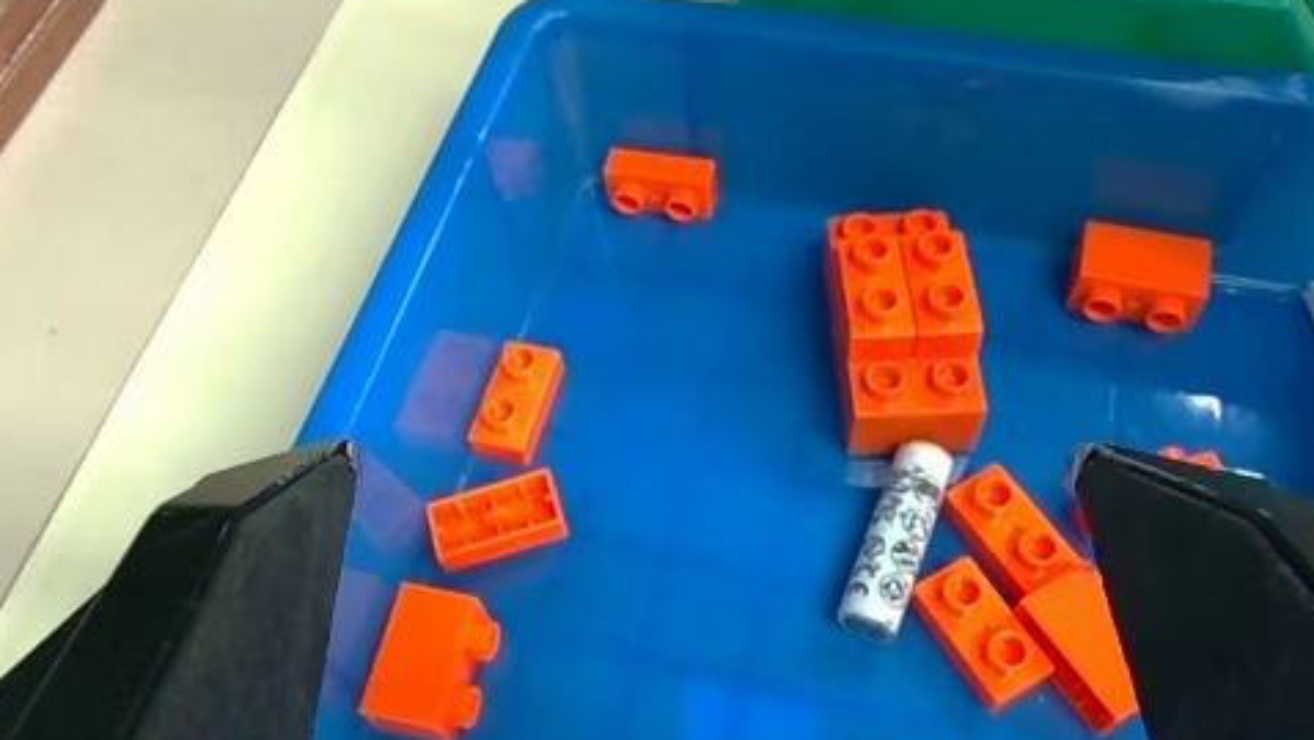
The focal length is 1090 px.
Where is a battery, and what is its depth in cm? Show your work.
Position in the image: (883, 579)
Edge pixels: (861, 635), (933, 444)
Span in the image = √((933 − 861)² + (635 − 444)²) = 204 px
Actual span ≈ 4.7 cm
Depth = focal length × actual span ÷ span in the image = 1090 × 4.7 ÷ 204 = 25.1 cm
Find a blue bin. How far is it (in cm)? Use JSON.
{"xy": [680, 735], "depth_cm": 23.5}
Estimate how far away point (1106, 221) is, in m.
0.281
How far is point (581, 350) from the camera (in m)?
0.288
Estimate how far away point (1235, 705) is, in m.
0.077
